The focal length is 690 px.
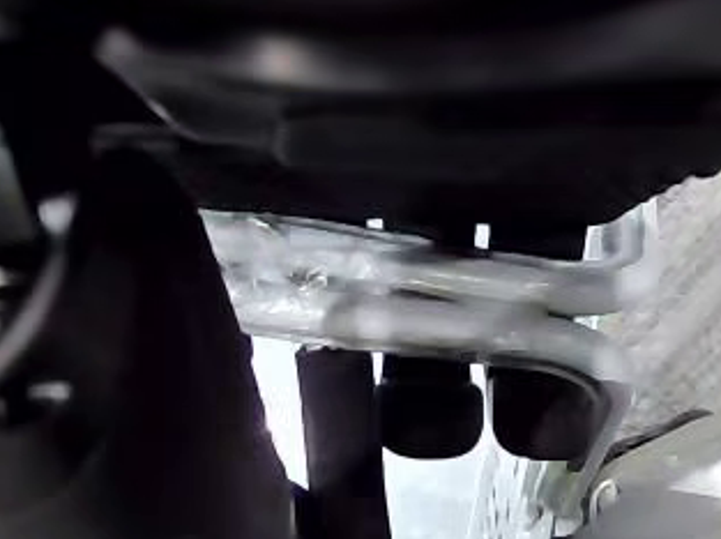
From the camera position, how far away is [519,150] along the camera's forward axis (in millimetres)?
61

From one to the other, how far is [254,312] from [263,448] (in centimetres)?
2.1

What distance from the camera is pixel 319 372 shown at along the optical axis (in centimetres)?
11.1

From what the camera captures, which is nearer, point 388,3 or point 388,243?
point 388,3

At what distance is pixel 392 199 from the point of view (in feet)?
0.241

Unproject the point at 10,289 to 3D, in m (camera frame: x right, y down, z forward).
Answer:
(-0.024, 0.002, 0.052)

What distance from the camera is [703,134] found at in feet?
0.196

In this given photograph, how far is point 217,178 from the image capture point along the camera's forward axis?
0.231 feet

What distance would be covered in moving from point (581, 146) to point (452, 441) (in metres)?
0.067

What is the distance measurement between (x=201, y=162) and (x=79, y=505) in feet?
0.101

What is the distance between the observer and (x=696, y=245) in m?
0.604

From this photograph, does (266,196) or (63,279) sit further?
(266,196)

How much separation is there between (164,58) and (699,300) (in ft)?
2.069

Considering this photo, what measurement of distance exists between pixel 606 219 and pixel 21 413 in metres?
0.062

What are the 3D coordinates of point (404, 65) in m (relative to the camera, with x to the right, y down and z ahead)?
(0.003, -0.015, 0.053)

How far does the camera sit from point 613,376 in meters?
0.093

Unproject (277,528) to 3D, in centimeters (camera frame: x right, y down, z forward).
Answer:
(-0.9, 2.9, 7.7)

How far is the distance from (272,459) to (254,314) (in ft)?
0.068

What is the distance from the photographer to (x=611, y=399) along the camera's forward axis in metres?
0.097

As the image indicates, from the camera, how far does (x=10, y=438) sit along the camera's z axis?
0.051 metres

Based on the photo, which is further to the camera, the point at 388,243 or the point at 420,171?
the point at 388,243
